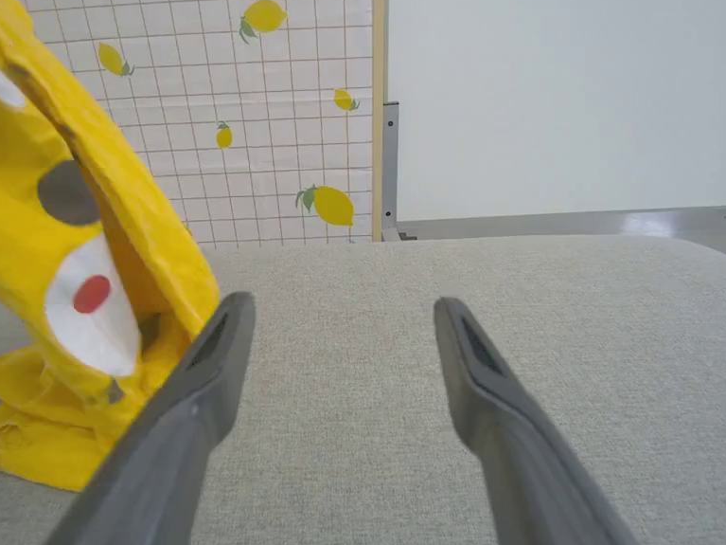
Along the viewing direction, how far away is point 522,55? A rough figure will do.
102 cm

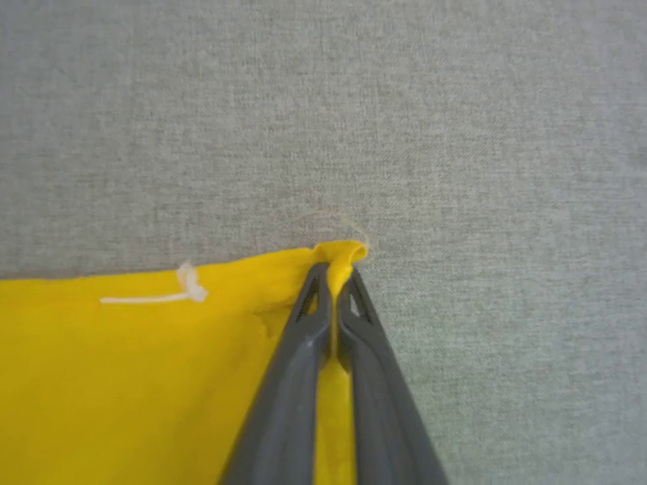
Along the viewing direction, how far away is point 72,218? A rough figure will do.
10 cm

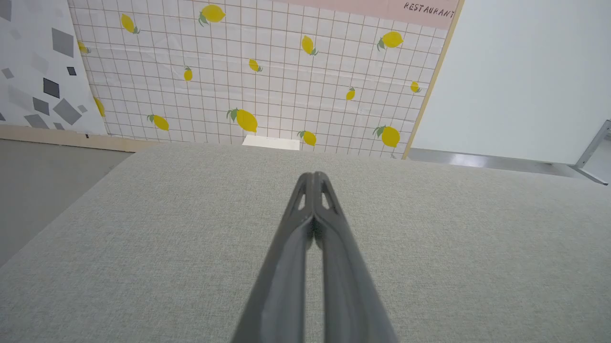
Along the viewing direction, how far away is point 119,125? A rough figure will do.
93 cm

